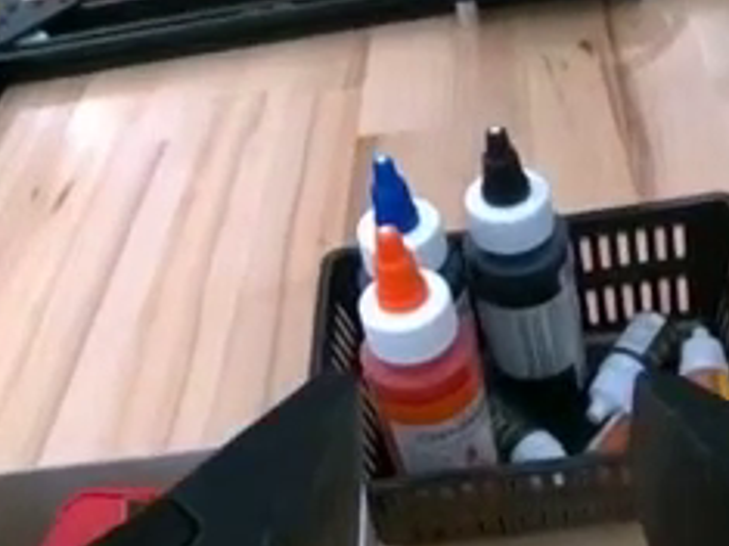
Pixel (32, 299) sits 49 centimetres from the camera.
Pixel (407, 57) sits 58 centimetres from the camera.
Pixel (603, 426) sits 33 centimetres from the camera.
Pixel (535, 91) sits 53 centimetres from the camera.
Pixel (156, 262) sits 49 centimetres from the camera.
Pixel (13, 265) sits 52 centimetres from the camera.
